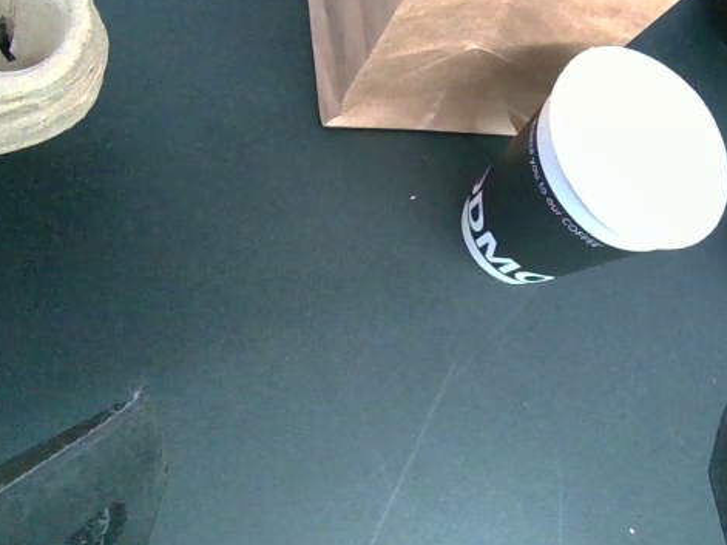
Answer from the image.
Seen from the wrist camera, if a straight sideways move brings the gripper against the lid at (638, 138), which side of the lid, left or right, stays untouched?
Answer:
Right.
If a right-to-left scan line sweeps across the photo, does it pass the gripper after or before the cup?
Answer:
After.
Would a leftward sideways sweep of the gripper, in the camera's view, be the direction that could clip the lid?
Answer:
No.
